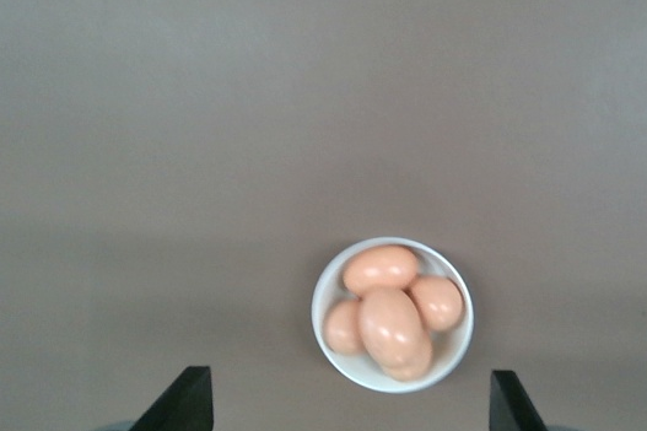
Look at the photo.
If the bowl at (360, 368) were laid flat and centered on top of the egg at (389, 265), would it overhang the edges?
yes
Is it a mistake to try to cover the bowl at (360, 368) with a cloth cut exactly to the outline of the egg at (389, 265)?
yes
